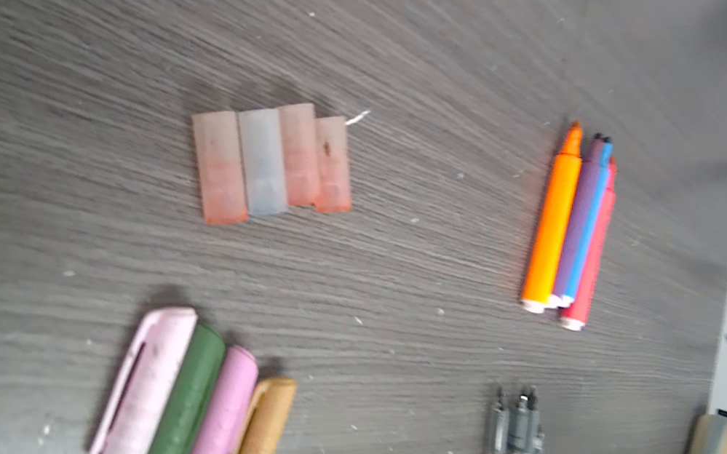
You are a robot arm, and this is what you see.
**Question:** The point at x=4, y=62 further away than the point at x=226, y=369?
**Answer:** no

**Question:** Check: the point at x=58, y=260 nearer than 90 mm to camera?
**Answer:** no

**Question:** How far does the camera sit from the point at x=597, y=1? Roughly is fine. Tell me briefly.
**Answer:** Looking through the camera, the point at x=597, y=1 is about 371 mm away.

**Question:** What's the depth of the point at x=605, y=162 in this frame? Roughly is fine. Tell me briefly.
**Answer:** In camera coordinates, the point at x=605, y=162 has a depth of 371 mm.

